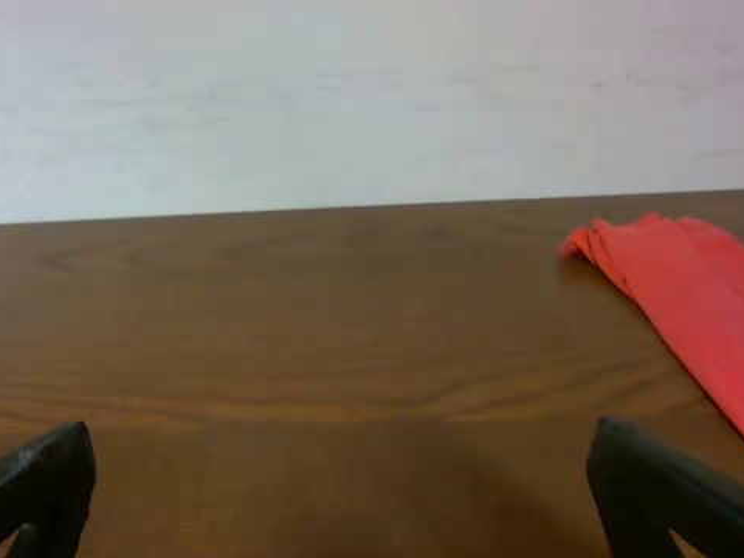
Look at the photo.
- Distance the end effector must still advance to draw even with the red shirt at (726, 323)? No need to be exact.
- 10 in
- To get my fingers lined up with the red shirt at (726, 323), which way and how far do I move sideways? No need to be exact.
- Right: 11 in
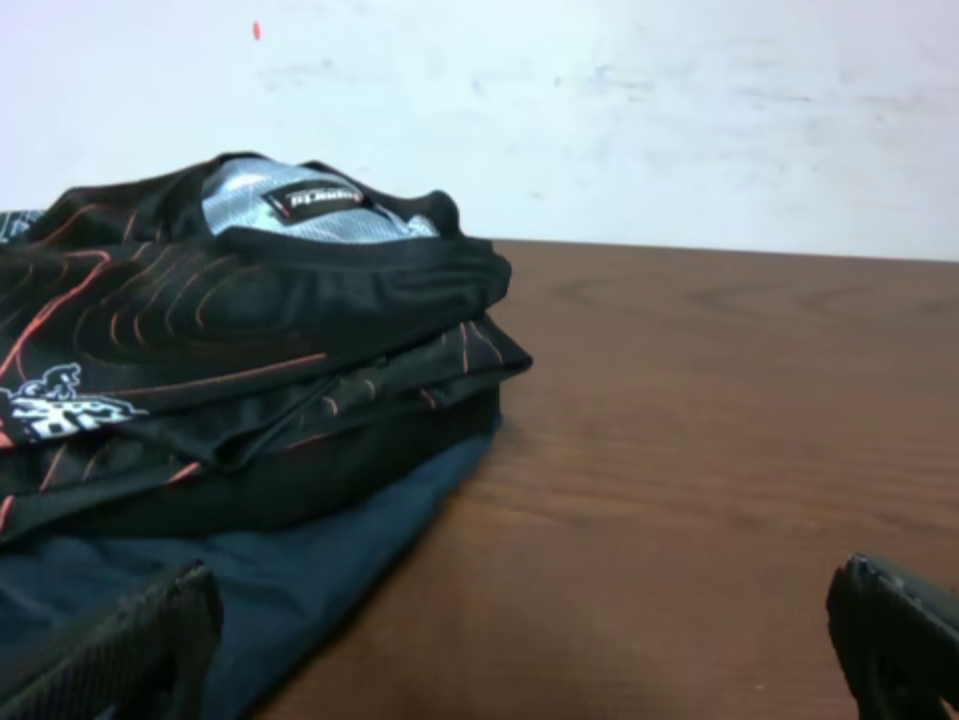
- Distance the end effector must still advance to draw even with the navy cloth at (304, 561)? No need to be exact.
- 4 in
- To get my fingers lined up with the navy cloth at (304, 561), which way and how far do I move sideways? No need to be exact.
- Left: 3 in
